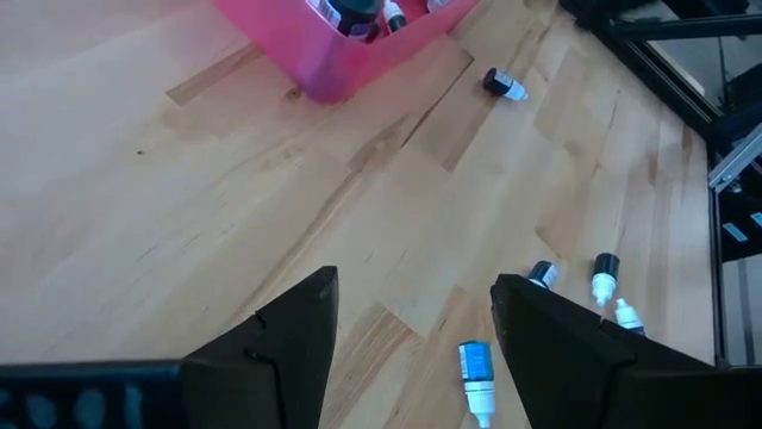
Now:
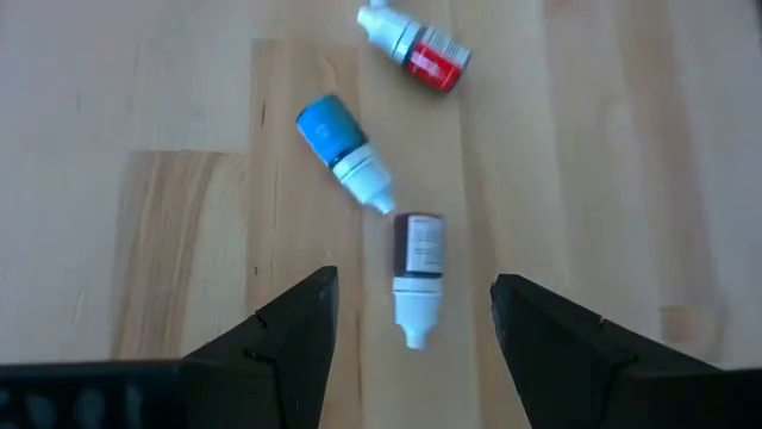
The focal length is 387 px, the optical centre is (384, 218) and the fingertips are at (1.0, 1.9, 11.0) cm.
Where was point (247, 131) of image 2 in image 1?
[430, 329]
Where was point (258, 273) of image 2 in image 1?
[399, 413]
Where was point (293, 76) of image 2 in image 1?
[464, 315]
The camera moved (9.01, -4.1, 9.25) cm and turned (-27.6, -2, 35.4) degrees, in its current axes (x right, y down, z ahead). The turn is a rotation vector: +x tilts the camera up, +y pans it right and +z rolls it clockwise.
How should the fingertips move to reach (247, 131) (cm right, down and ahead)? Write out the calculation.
In image 1: (430, 329)
Lens distortion: small
Corrected for the turn = (430, 329) rotated by (27.6, 2, -35.4) degrees = (442, 98)
Parallax in x = 442 - 247 = 195 px
Pixels from centre = 442 - 384 = 58 px
Depth = (focal length * move right - pixels from centre * move ahead) / parallax = (387 * 9.01 - 58 * 9.25) / 195 = (3486.87 - 536.5) / 195 = 2950.37 / 195 = 15.1 cm
Right of the camera = (x - centre x) * depth / focal length = (247 - 384) * 15.1 / 387 = -5.3 cm
Down from the camera = (y - centre y) * depth / focal length = (131 - 218) * 15.1 / 387 = -3.4 cm
From the fingertips = (right, down, depth) - fingertips = (-5.3, -3.4, 15.1) - (1.0, 1.9, 11.0) = (-6.3, -5.3, 4.1) cm
Would closing now pinch that exact spot? no
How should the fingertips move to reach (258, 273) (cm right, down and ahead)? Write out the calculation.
In image 1: (399, 413)
Lens distortion: small
Corrected for the turn = (399, 413) rotated by (27.6, 2, -35.4) degrees = (457, 180)
Parallax in x = 457 - 258 = 199 px
Pixels from centre = 457 - 384 = 73 px
Depth = (focal length * move right - pixels from centre * move ahead) / parallax = (387 * 9.01 - 73 * 9.25) / 199 = (3486.87 - 675.25) / 199 = 2811.62 / 199 = 14.1 cm
Right of the camera = (x - centre x) * depth / focal length = (258 - 384) * 14.1 / 387 = -4.6 cm
Down from the camera = (y - centre y) * depth / focal length = (273 - 218) * 14.1 / 387 = 2.0 cm
From the fingertips = (right, down, depth) - fingertips = (-4.6, 2.0, 14.1) - (1.0, 1.9, 11.0) = (-5.6, 0.1, 3.1) cm
Would closing now pinch that exact spot? no
